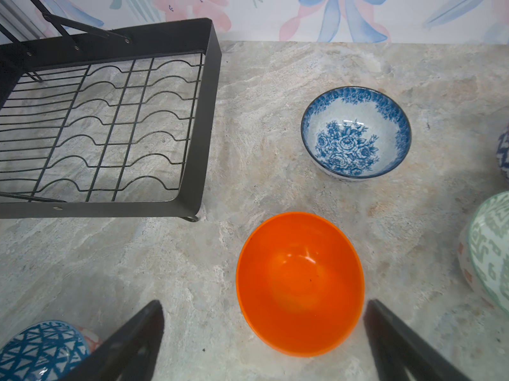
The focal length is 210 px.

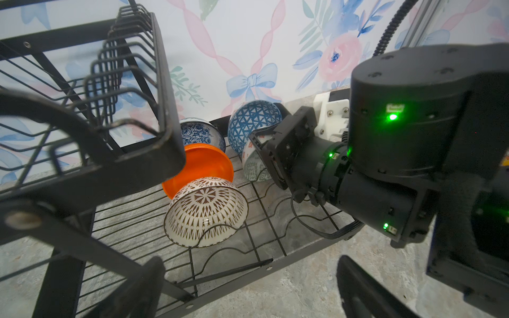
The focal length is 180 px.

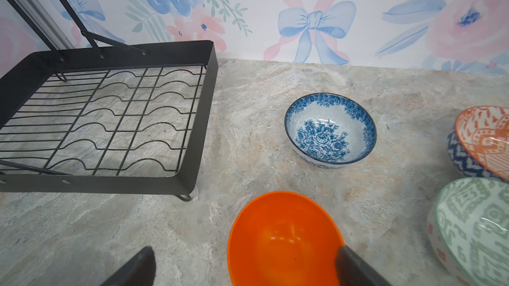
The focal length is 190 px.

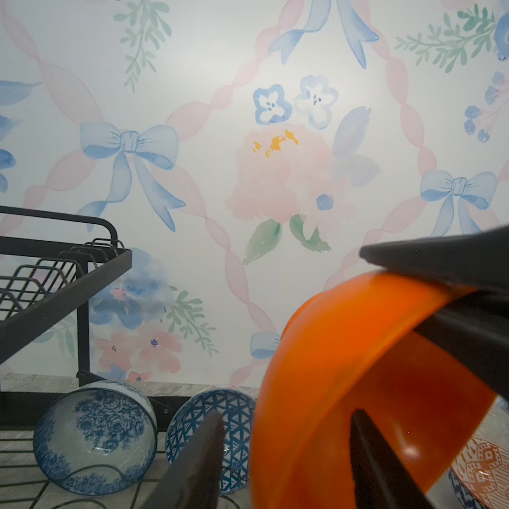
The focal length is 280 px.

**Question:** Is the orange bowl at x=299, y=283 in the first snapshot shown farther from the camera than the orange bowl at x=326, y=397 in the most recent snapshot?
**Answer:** Yep.

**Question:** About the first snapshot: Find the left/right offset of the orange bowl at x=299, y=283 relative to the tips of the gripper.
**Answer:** Right by 1.6 inches.

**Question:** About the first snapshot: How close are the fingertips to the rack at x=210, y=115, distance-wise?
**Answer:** ~10.5 inches.

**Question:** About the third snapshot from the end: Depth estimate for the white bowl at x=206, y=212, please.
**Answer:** ~11.5 inches.

